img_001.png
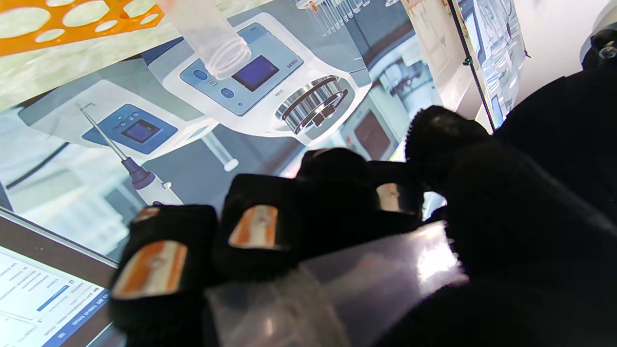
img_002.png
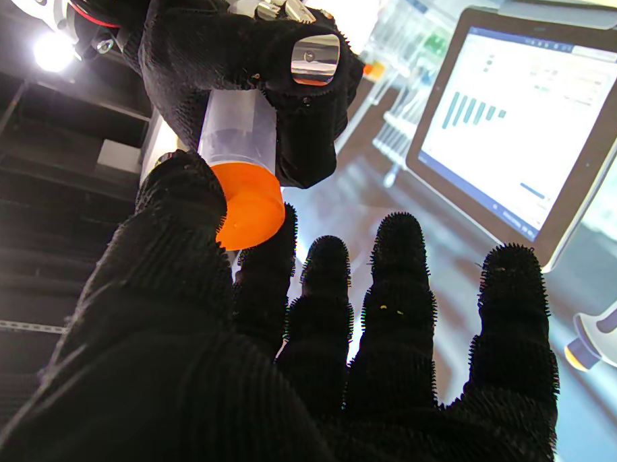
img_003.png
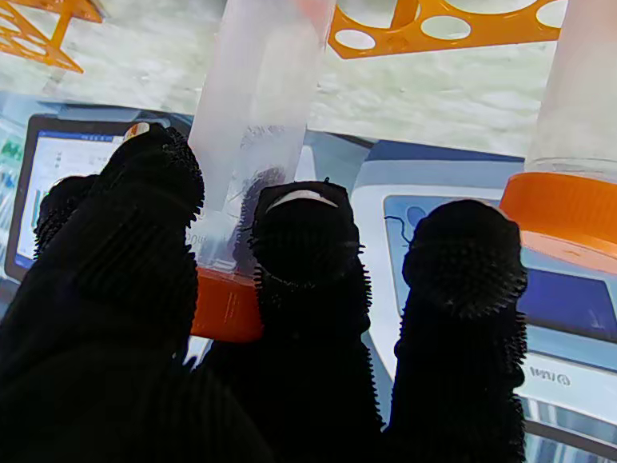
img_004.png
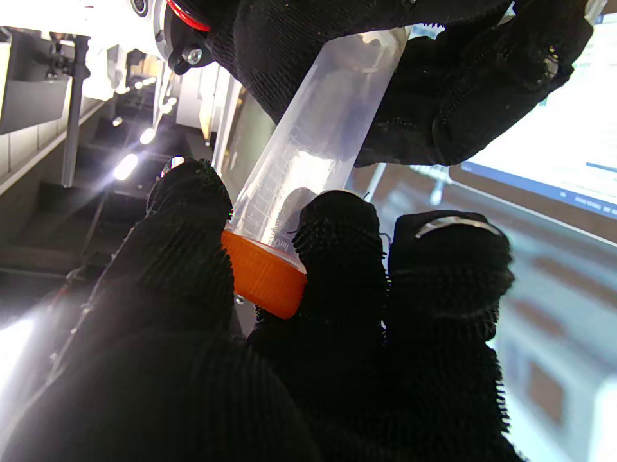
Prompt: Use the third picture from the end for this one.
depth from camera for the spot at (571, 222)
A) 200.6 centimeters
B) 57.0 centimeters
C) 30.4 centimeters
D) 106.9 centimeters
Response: B) 57.0 centimeters

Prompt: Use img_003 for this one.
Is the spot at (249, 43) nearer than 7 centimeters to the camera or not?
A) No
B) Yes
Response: A) No

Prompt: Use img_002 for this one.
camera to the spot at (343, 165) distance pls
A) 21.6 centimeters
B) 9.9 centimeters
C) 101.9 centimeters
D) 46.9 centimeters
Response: C) 101.9 centimeters

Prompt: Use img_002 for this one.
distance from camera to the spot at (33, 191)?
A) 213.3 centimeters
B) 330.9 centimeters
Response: B) 330.9 centimeters

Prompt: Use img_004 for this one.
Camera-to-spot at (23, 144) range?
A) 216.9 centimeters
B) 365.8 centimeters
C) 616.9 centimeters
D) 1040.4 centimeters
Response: B) 365.8 centimeters

